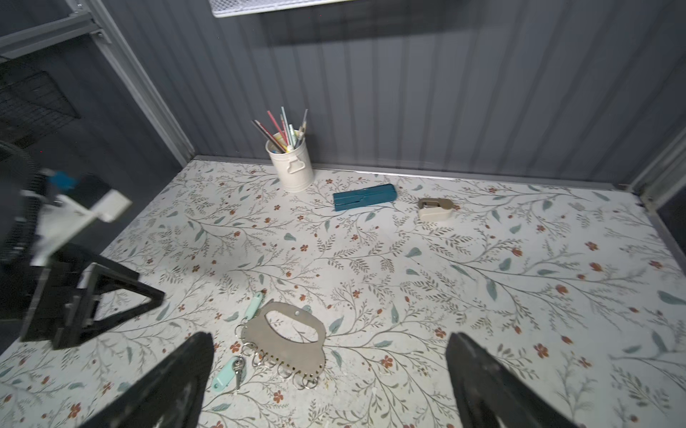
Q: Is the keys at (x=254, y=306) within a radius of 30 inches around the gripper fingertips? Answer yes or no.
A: Yes
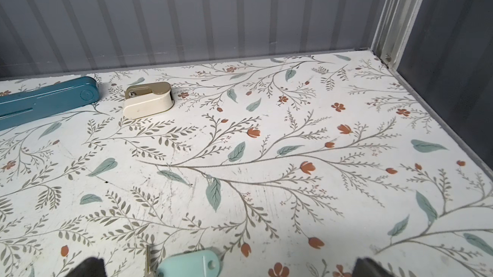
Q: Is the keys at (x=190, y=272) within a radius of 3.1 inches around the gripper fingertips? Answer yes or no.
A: No
